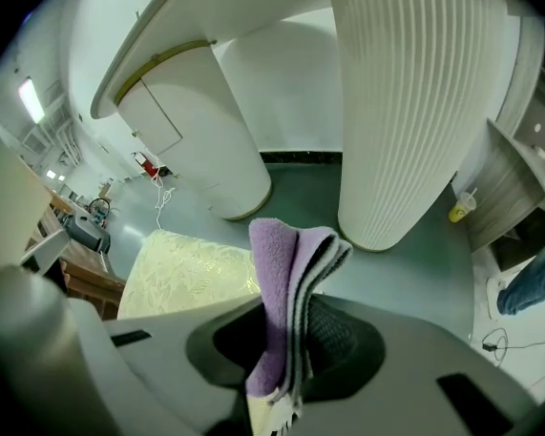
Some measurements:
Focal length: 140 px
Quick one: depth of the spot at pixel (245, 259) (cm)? Roughly 15.8 centimeters.
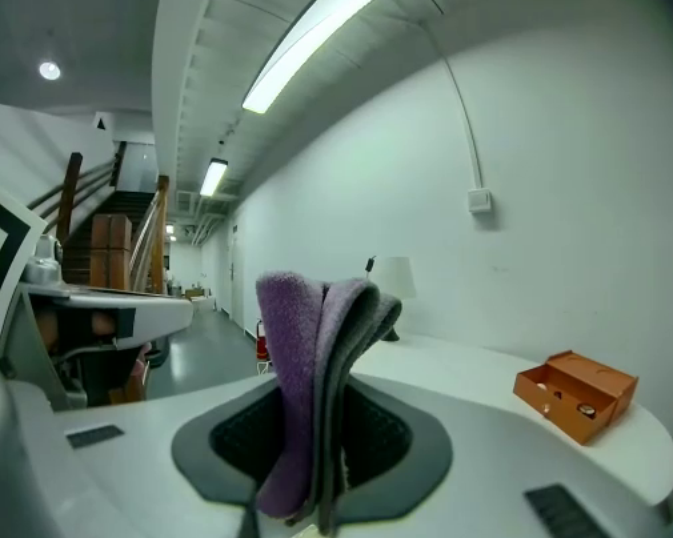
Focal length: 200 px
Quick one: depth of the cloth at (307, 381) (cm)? Roughly 8.0 centimeters.
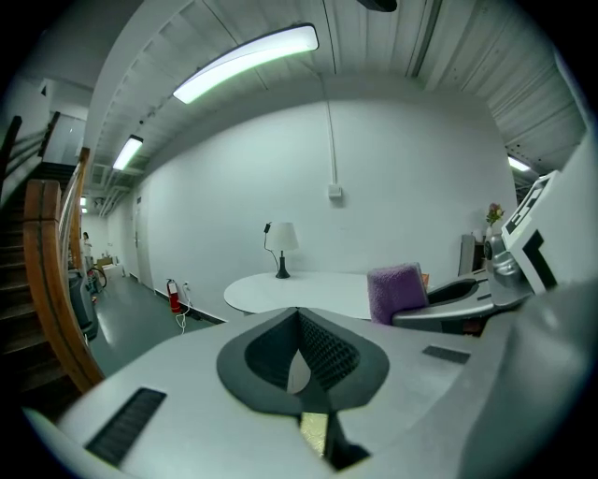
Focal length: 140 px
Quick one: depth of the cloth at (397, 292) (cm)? Roughly 11.3 centimeters.
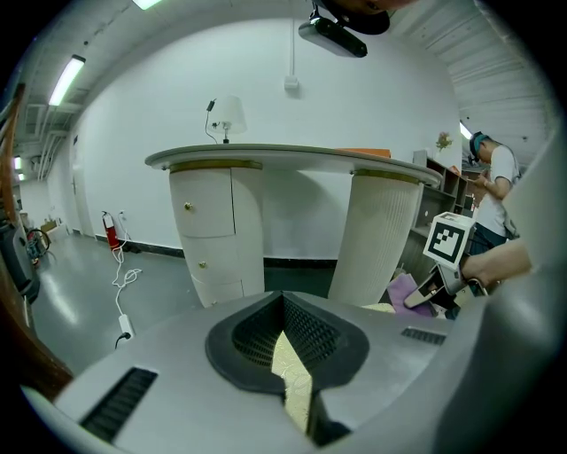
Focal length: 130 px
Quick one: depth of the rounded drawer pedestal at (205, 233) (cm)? Roughly 41.6 centimeters.
